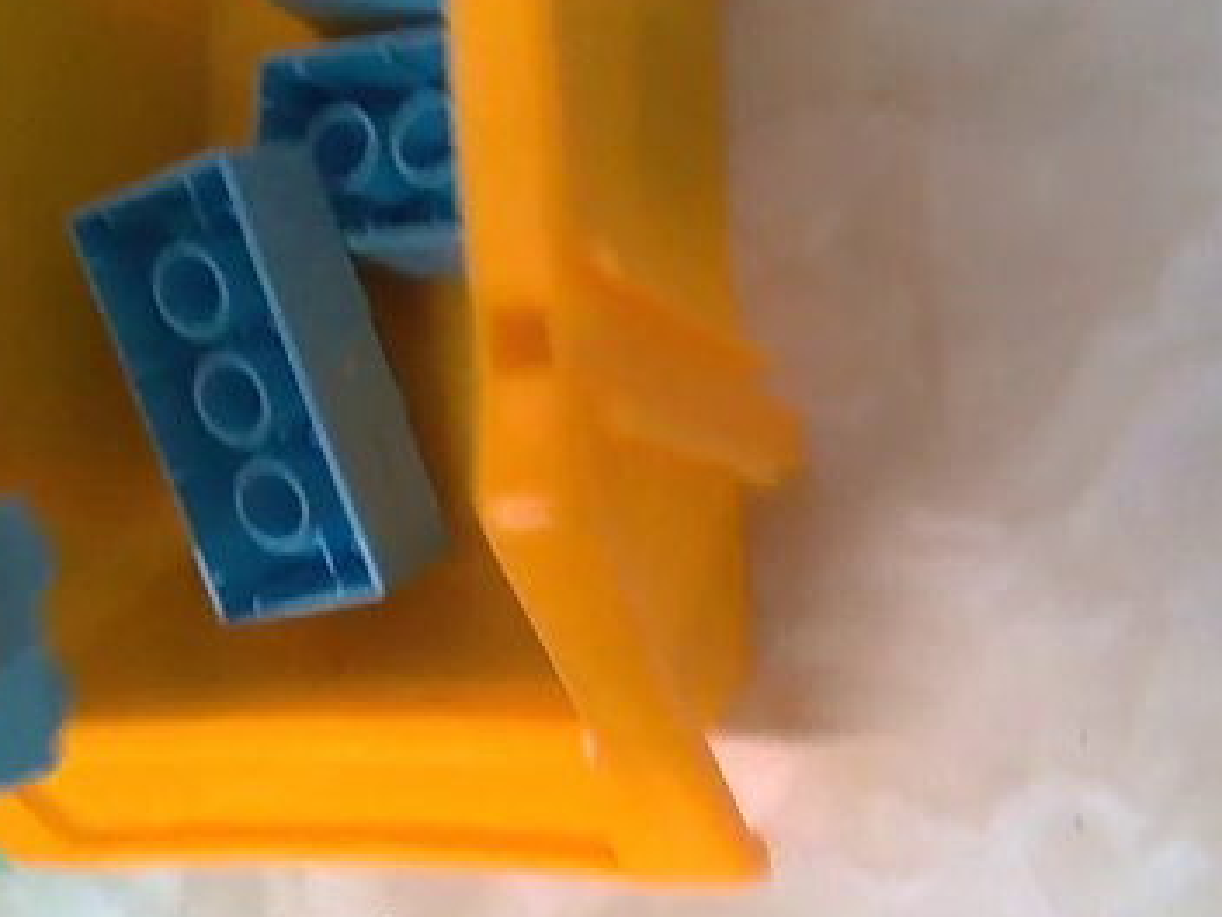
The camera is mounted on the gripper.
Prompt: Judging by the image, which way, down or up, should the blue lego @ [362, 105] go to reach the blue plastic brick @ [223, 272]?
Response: Down.

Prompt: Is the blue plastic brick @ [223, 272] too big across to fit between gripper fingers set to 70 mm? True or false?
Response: False.

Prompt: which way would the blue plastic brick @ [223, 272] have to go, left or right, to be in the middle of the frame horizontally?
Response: Right.

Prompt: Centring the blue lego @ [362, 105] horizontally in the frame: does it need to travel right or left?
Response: Right.

